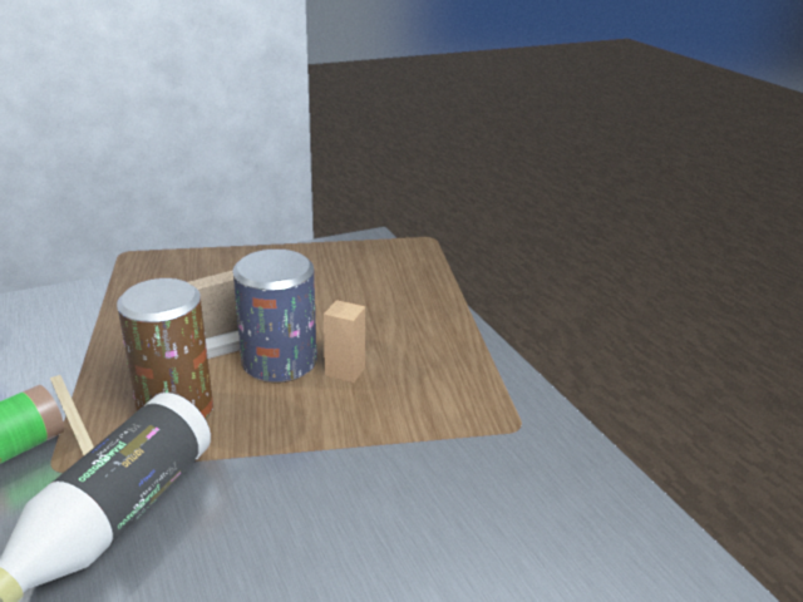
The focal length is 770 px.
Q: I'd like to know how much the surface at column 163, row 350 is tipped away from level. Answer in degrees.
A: 90°.
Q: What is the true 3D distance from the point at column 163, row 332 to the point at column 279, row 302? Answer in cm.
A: 11.2 centimetres.
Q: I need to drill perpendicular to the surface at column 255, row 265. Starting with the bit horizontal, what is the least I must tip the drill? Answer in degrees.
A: 90°.
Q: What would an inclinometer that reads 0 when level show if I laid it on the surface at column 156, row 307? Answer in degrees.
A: 1°.
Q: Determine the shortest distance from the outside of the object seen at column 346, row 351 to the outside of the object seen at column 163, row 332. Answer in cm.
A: 10.9 centimetres.
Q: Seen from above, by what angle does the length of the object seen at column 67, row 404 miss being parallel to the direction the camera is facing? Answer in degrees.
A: 34°.
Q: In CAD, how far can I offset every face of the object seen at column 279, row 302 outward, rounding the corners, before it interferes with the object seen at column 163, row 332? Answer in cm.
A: 4.5 centimetres.
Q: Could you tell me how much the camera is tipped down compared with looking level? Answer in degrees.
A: 30°.
